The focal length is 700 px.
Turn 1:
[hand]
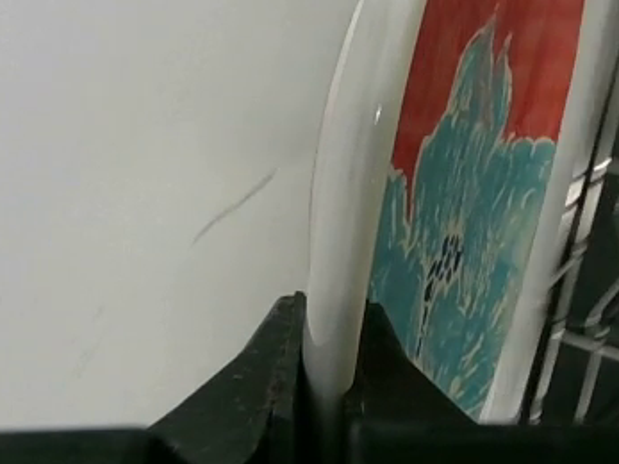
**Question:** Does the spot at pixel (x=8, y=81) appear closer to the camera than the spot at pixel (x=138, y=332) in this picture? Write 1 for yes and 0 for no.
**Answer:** 1

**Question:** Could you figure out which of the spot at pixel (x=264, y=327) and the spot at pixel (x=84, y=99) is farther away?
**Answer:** The spot at pixel (x=84, y=99)

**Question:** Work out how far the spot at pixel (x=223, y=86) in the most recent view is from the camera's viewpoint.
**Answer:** 42.7 centimetres

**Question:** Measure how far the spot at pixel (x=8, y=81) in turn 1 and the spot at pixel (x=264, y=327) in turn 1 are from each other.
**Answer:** 26.4 centimetres

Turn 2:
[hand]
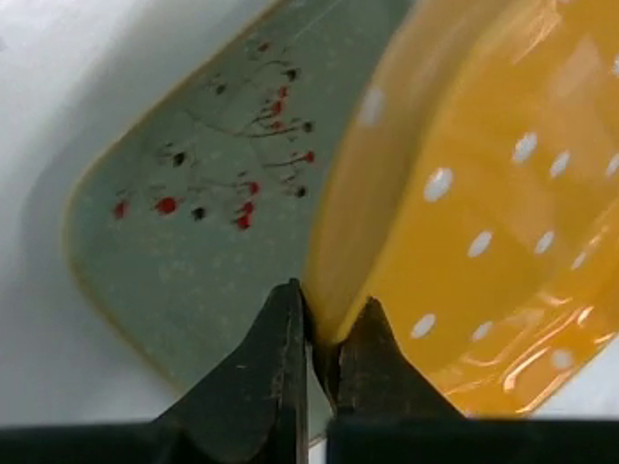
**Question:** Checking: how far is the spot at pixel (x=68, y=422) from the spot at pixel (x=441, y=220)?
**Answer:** 14.4 centimetres

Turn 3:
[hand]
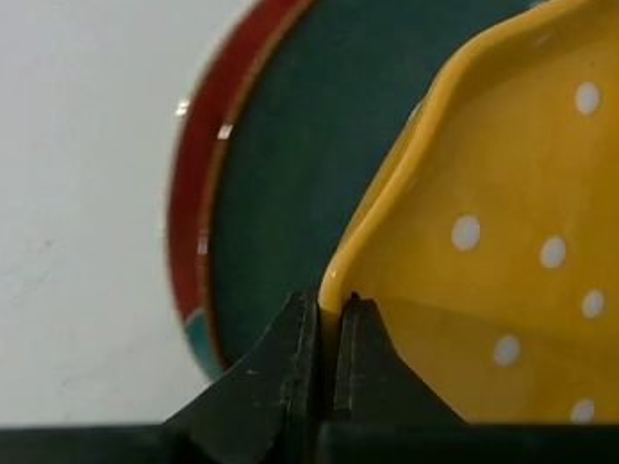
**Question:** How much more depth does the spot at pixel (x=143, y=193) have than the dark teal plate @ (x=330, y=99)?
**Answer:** 21.8 centimetres

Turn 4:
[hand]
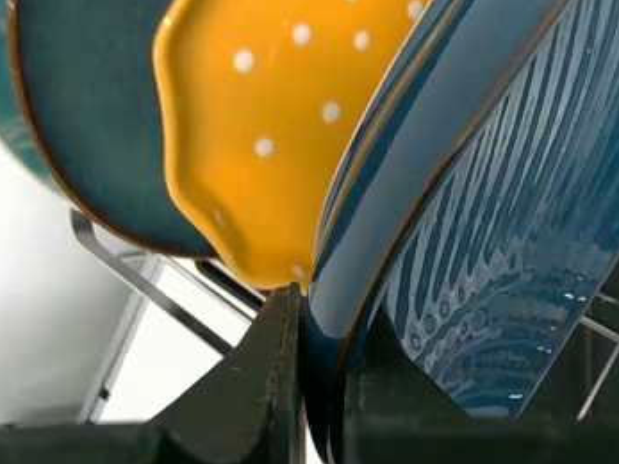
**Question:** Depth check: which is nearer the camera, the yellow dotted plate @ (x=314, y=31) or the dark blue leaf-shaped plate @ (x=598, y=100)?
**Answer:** The dark blue leaf-shaped plate

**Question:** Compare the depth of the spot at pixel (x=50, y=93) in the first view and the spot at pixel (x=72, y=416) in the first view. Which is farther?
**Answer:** The spot at pixel (x=72, y=416) in the first view

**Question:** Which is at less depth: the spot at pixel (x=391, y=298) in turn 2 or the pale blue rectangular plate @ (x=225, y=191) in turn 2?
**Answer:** The spot at pixel (x=391, y=298) in turn 2

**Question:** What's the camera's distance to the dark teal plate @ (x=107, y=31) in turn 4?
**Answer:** 26.5 centimetres

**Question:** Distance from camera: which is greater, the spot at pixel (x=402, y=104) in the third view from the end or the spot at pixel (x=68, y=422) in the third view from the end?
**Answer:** The spot at pixel (x=68, y=422) in the third view from the end

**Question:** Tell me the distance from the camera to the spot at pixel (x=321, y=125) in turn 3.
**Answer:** 20.8 centimetres

